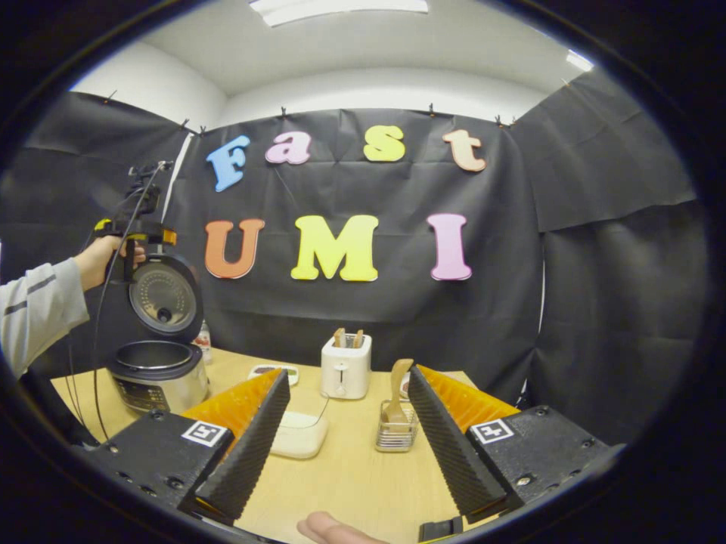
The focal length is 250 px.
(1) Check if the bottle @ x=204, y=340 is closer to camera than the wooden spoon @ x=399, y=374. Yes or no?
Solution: no
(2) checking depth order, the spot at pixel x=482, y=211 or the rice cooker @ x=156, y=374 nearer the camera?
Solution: the rice cooker @ x=156, y=374
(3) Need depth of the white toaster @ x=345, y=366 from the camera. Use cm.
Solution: 58.7 cm
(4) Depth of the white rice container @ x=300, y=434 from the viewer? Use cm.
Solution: 34.9 cm
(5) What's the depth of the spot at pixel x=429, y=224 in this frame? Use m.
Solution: 0.964 m
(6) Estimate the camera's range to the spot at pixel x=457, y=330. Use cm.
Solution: 89.5 cm
